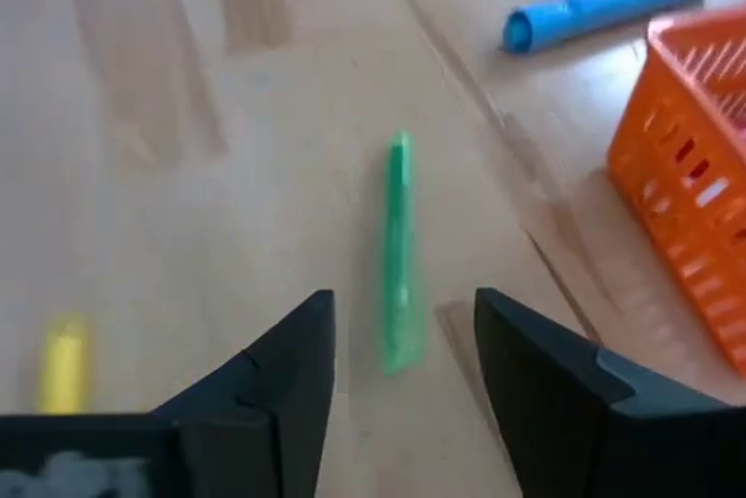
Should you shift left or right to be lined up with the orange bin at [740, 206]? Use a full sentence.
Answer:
In this image, the orange bin sits on the gripper's right.
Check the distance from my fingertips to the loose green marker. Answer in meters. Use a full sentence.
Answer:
From the end effector fingertips to the loose green marker it is 0.051m.
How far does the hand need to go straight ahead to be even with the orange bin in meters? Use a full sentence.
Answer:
Looking down the gripper's axis, the fingertips are behind the orange bin by 0.023m.
